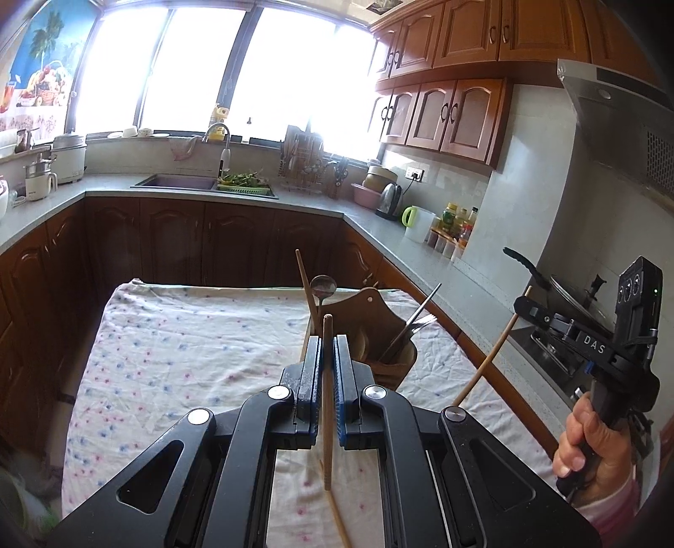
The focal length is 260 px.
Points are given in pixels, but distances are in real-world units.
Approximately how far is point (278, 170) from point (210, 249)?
73.7 cm

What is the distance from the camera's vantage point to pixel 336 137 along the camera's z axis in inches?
71.67

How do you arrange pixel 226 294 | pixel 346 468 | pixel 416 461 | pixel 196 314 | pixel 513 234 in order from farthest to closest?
pixel 513 234
pixel 226 294
pixel 196 314
pixel 346 468
pixel 416 461

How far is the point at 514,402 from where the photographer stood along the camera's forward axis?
0.423 metres

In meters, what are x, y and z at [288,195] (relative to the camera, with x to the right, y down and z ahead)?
(-0.208, -0.469, 1.443)

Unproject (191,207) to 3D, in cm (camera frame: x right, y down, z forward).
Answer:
(-64.1, -33.3, 110.5)

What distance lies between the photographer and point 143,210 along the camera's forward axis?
1.018 meters

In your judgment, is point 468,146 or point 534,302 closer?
point 534,302

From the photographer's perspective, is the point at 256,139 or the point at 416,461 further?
the point at 256,139

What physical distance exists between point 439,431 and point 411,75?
1595 mm

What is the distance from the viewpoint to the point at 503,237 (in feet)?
2.643

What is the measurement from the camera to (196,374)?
1.151 ft

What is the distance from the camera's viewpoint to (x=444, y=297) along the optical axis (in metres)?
0.708

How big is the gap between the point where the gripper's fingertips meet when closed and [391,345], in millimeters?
258

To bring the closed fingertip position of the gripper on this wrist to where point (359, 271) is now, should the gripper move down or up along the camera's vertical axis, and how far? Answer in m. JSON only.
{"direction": "up", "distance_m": 0.060}

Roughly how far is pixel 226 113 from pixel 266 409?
6.183 ft

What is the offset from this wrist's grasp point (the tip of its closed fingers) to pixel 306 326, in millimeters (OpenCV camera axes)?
(-36, 67, 405)

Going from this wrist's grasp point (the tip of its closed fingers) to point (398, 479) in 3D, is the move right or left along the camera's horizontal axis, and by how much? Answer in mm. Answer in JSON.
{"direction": "right", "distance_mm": 17}

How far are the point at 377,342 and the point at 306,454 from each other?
0.191 m

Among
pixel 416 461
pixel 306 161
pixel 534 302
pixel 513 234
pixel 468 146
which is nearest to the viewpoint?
pixel 416 461

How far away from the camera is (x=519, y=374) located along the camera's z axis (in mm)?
436

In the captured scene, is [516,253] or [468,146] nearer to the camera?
[516,253]

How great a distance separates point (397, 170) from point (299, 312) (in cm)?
164.0

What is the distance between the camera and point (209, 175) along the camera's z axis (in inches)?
59.00

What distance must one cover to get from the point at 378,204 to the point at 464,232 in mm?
652

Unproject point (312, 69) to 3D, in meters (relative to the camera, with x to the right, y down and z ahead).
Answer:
(-0.088, -1.566, 1.512)

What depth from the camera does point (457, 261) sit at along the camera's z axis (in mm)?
1018
